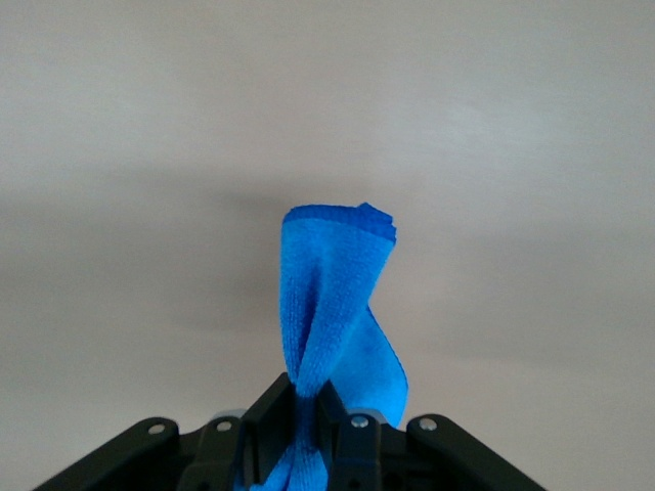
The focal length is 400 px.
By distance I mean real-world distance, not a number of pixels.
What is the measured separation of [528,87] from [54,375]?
0.653m

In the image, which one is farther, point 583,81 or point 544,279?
point 544,279

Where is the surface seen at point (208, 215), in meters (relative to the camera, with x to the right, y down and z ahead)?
(-0.137, -0.036, 0.445)

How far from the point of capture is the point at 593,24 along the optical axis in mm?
367

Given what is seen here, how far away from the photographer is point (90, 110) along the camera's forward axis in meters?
0.434

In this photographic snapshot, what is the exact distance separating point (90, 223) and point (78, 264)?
0.056 m

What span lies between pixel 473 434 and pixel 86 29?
2.050 ft

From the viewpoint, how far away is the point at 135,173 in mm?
445

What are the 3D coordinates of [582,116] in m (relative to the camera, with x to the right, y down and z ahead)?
(0.247, -0.128, 0.384)

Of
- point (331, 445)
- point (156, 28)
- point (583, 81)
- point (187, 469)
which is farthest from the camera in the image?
point (156, 28)

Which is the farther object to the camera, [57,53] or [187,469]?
[57,53]

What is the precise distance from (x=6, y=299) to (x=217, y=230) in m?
0.301

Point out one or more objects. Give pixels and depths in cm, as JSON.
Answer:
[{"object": "towel", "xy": [338, 307], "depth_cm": 14.1}]

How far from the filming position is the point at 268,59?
0.402m

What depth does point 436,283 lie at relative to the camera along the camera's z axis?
43.4 centimetres

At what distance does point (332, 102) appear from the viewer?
1.330 feet

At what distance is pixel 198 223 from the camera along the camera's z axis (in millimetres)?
448

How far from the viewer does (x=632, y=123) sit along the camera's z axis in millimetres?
380
